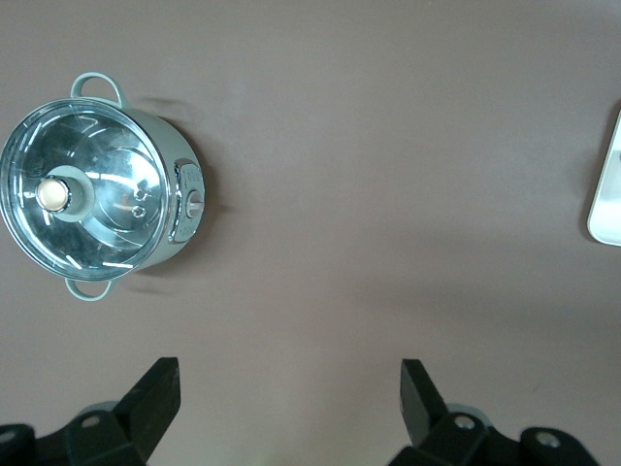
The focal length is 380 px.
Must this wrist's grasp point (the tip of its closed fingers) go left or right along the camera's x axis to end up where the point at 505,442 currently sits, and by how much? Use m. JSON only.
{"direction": "right", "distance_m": 0.064}

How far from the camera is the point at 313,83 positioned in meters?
0.575

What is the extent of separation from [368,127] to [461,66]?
6.36 inches

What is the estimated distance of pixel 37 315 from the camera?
26.65 inches

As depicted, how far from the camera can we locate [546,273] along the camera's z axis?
58.9 cm

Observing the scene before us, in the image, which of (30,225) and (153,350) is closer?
(30,225)

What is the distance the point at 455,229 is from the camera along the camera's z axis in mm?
591

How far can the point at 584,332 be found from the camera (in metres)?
0.597

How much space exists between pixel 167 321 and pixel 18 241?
0.253 m

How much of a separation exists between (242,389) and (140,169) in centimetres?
40.8

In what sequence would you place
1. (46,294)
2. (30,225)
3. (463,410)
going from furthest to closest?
(46,294)
(30,225)
(463,410)

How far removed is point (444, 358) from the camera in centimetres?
62.4

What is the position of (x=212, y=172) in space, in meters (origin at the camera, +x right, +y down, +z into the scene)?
(-0.163, -0.105, 0.610)

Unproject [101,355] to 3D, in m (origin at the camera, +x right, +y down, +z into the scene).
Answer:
(-0.386, 0.216, 0.679)

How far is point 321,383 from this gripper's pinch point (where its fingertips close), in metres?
0.522

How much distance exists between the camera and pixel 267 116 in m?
0.589

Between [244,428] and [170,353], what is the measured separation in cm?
19.0

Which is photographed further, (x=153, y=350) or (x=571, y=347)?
(x=153, y=350)

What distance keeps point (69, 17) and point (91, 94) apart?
4.77 inches

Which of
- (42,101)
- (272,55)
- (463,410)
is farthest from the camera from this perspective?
(42,101)

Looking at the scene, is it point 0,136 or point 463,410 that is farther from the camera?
point 0,136

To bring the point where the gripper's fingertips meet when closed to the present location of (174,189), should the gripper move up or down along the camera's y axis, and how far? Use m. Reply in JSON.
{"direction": "up", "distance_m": 0.125}

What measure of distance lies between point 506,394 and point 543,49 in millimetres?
543

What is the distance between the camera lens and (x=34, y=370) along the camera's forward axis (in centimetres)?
69.5

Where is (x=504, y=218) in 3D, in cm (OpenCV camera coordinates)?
(29.6, -2.8, 58.2)

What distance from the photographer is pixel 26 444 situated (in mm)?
101

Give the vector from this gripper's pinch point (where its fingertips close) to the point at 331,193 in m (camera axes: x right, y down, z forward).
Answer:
(0.039, -0.131, 0.435)
